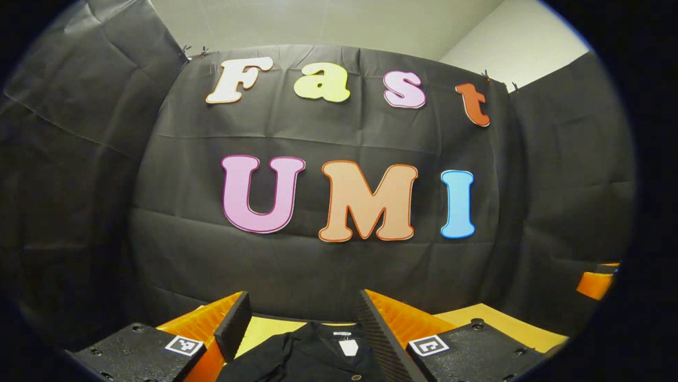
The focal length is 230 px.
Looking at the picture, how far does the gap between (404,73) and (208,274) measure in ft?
3.98

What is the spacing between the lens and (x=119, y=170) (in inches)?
20.03

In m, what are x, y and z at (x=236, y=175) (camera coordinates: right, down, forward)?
(-0.352, -0.061, 0.692)

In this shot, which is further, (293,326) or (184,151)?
(184,151)

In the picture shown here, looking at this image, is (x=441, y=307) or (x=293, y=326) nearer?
(x=293, y=326)

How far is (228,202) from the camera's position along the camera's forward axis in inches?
26.37

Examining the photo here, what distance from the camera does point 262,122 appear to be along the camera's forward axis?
0.76m

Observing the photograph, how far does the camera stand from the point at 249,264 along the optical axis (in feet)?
2.09

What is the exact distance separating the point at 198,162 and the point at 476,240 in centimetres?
110.2

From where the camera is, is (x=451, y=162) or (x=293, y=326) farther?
(x=451, y=162)

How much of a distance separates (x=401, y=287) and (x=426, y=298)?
0.12 m

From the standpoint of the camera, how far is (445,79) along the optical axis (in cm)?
82.6

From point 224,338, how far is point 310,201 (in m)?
0.62

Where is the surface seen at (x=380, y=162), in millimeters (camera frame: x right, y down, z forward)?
(143, -109, 733)

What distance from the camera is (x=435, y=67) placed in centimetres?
84.3

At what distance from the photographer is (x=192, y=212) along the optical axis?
2.100ft

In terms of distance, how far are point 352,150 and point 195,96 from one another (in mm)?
782

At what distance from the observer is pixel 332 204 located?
0.69 metres

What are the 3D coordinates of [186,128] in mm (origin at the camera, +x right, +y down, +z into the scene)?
(-631, -302, 721)

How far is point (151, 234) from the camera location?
590 millimetres

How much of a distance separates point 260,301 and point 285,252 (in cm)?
23.0
